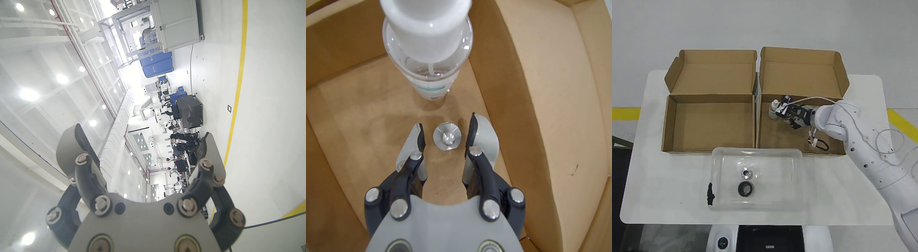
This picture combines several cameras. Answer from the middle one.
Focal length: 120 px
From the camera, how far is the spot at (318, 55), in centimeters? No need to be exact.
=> Approx. 9 cm.
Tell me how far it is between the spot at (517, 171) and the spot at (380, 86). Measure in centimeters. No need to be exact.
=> Approx. 19 cm.
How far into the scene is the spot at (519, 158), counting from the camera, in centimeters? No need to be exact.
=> Approx. 13 cm.
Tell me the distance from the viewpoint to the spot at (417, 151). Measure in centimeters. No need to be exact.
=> Approx. 9 cm.
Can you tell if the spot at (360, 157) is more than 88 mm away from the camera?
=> Yes.
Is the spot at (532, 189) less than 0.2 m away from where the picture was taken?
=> Yes.
